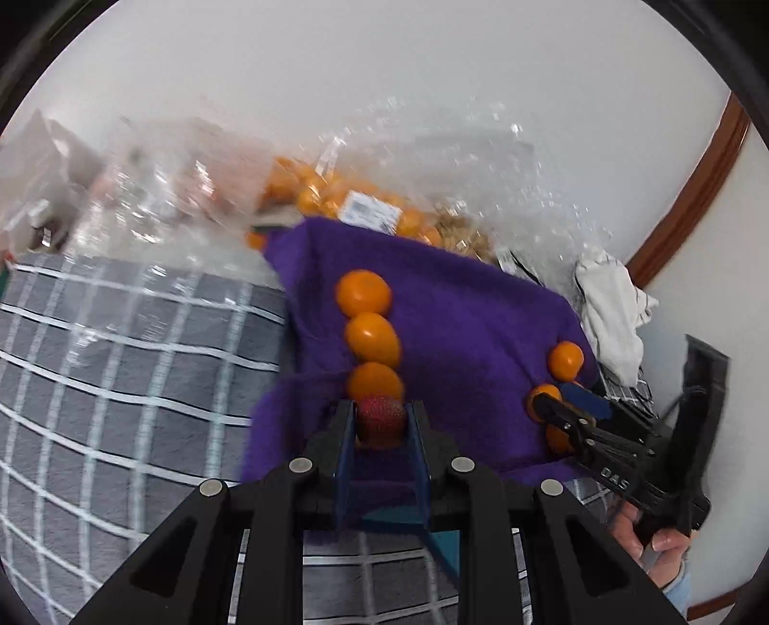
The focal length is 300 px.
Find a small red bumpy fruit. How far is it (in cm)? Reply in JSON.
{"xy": [380, 426], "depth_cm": 10.9}
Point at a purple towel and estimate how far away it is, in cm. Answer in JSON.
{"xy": [479, 331], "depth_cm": 27.3}
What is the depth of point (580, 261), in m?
0.398
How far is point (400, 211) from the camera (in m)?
0.292
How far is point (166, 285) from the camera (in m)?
0.173
